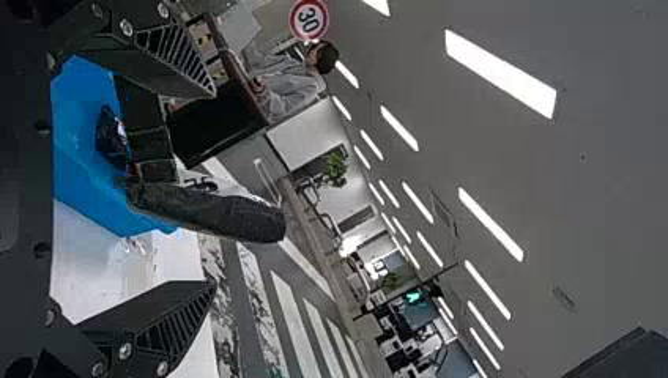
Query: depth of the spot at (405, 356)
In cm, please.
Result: 858.5
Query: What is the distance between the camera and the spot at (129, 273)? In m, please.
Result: 0.496
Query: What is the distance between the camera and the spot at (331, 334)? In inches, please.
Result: 194.5
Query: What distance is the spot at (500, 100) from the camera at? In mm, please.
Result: 3002
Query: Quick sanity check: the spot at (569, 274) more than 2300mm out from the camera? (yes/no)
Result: Yes
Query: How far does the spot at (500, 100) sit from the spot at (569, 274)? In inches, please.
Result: 75.3
